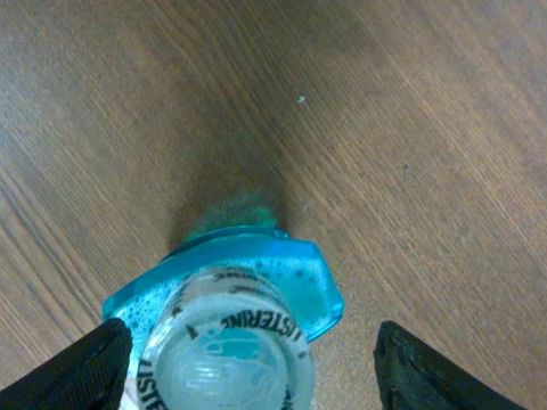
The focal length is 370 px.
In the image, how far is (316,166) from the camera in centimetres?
24.4

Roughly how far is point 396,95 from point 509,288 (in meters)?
0.154

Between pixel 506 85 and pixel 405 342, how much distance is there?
251 millimetres

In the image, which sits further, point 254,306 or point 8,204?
point 8,204

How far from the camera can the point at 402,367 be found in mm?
80

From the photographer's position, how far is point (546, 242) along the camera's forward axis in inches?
10.46

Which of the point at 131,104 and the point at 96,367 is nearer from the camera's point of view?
the point at 96,367

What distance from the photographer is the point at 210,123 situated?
23.5cm

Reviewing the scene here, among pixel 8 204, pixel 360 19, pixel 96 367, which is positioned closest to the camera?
pixel 96 367

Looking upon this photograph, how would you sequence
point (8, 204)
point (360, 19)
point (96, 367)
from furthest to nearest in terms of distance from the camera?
point (360, 19)
point (8, 204)
point (96, 367)

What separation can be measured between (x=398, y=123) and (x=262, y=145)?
92 millimetres

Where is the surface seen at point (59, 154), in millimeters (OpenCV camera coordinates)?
(-134, -32, 222)

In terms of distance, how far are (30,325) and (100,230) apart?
2.86 inches

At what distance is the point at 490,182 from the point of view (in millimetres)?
260

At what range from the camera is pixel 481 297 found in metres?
0.259

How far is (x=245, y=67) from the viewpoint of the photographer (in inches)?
9.38

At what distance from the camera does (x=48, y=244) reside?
0.221m

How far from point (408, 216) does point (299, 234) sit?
7.5 cm

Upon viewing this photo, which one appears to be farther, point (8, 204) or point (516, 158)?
point (516, 158)

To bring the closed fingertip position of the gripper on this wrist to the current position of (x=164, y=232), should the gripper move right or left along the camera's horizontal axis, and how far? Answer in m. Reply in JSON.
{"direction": "left", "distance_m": 0.063}

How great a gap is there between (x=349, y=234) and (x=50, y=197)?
7.54 inches

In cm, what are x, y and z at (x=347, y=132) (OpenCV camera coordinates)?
(4.8, -4.8, 24.7)

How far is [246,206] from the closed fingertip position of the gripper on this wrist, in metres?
0.147

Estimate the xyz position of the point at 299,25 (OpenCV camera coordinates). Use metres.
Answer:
(0.017, -0.118, 0.243)

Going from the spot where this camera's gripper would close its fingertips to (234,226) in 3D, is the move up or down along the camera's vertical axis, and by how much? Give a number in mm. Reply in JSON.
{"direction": "up", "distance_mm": 21}

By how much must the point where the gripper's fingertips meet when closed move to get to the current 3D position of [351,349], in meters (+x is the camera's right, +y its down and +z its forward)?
(0.057, 0.060, 0.152)

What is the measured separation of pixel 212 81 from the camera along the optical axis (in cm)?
23.5
